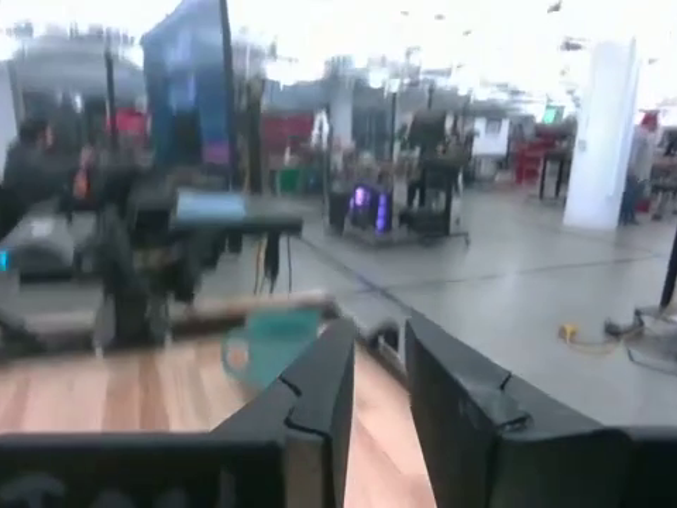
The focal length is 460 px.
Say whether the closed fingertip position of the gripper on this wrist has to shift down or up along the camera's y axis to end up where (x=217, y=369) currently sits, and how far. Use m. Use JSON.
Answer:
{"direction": "down", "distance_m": 0.160}

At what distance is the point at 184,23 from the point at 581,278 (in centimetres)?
406.3

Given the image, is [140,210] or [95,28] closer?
[140,210]

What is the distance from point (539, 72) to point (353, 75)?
2.385 m

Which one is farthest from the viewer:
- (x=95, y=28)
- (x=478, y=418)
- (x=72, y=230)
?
(x=95, y=28)

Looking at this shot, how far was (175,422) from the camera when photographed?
1.890 ft

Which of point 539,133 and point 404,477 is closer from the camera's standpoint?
point 404,477

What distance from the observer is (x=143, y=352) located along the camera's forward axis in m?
0.753

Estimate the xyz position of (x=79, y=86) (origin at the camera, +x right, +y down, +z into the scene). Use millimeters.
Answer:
(-2560, -1652, 4488)

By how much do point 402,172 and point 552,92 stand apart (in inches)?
92.96

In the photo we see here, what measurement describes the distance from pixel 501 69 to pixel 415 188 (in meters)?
2.023

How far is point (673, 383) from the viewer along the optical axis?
2461 millimetres

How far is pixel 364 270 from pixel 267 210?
9.673 feet

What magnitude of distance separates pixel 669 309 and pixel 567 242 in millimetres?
2337

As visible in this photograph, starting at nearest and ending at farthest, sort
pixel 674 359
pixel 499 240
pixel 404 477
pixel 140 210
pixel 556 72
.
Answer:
pixel 404 477 < pixel 140 210 < pixel 674 359 < pixel 499 240 < pixel 556 72

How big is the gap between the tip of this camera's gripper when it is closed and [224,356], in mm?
626

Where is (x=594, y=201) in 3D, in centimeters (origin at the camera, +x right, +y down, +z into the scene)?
(309.7, -63.9, 555.4)

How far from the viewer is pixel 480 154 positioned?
6.041 meters

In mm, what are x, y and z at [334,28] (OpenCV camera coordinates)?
(-43, -2653, 5410)

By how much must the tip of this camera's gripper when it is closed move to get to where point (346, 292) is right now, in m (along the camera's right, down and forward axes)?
(0.051, 0.289, 3.535)

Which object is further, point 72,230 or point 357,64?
point 357,64

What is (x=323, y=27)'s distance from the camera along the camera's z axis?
17.651 feet

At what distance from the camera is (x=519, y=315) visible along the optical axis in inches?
130.41

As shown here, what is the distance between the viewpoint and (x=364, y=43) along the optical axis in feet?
18.078

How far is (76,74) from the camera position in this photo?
4.471 metres

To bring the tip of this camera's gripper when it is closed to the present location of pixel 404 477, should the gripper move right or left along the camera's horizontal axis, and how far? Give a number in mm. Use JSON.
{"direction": "right", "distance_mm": 62}

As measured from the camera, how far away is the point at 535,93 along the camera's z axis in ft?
19.282
